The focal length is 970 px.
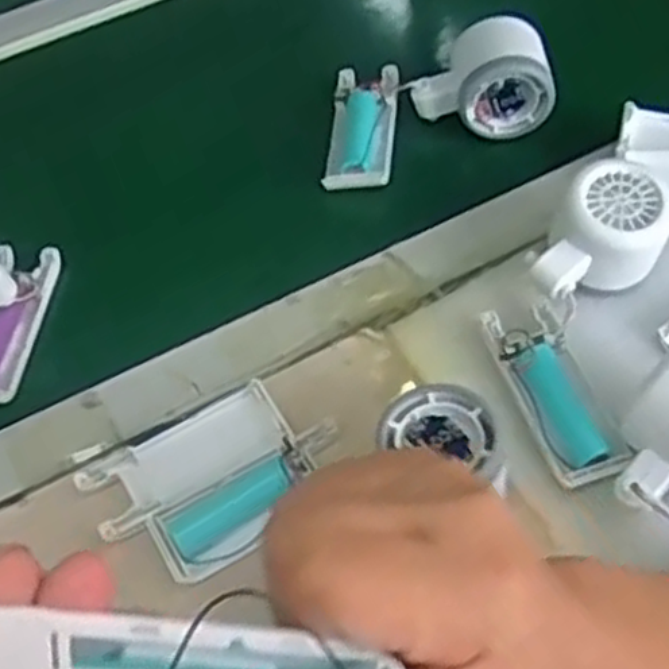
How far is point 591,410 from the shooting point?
0.484 metres

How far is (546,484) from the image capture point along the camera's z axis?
0.469 meters

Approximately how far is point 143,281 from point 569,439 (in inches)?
10.15

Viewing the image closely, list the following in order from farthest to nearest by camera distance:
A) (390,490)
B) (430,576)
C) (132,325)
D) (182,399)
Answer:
(132,325), (182,399), (390,490), (430,576)

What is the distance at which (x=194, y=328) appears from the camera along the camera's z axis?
57.7 cm

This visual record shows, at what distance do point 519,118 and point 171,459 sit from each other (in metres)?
0.305

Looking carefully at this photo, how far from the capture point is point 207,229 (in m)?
0.570

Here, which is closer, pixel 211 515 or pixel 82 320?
pixel 211 515

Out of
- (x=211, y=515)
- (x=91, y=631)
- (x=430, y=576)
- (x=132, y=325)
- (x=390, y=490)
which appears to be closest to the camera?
(x=91, y=631)

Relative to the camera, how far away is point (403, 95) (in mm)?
622

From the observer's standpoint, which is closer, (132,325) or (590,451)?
(590,451)

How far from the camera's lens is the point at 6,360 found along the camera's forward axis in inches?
21.18

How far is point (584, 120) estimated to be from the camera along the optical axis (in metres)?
0.682

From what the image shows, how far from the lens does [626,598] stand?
0.278 metres

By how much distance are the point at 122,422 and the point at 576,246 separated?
25.4cm

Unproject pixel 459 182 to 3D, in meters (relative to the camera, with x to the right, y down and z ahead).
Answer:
(0.085, -0.103, 0.659)

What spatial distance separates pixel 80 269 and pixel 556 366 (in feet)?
0.913

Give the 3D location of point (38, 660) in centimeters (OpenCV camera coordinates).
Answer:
(-5.3, 5.9, 17.3)

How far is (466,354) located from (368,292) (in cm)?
7.3

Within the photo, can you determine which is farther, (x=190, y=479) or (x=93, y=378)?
(x=93, y=378)

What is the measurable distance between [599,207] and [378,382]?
0.145 m

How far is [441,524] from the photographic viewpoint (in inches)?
8.59

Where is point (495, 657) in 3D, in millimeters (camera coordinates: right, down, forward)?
(35, 70, 209)
